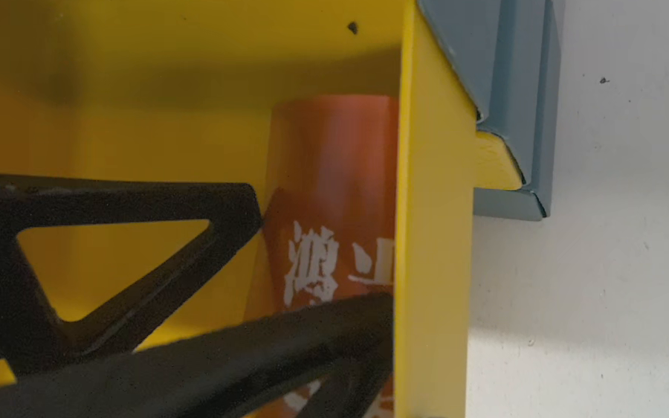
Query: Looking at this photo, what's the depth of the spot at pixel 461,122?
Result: 115 mm
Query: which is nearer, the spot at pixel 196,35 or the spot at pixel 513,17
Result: the spot at pixel 513,17
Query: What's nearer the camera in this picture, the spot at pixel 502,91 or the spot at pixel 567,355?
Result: the spot at pixel 502,91
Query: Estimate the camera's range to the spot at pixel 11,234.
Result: 127 mm
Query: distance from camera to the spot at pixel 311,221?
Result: 146 mm
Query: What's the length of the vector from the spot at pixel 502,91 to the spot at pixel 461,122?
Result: 26 mm
